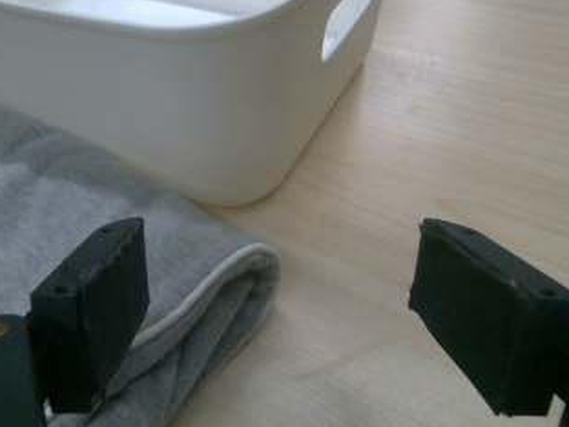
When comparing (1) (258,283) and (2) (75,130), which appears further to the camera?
(2) (75,130)

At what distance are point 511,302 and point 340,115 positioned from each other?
181 millimetres

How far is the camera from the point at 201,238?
131mm

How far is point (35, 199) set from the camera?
0.16m

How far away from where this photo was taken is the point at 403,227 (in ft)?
0.62

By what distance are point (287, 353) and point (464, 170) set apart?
0.433 ft

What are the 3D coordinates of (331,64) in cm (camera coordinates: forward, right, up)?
(18.8, 2.1, 7.0)

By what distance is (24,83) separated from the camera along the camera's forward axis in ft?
0.54

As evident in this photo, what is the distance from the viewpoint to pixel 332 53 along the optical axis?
182 millimetres

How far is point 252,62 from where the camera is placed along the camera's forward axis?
4.90 inches

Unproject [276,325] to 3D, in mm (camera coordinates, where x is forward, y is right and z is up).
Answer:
(157, -4, -44)

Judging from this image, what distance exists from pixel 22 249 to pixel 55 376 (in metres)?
0.12

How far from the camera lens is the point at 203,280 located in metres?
0.12

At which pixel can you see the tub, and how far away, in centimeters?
(159,95), 13.4 centimeters

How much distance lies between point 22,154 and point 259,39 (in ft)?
0.42

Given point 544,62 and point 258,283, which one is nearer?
point 258,283

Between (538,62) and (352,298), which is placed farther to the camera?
(538,62)

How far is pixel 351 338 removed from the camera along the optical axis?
15.4 cm
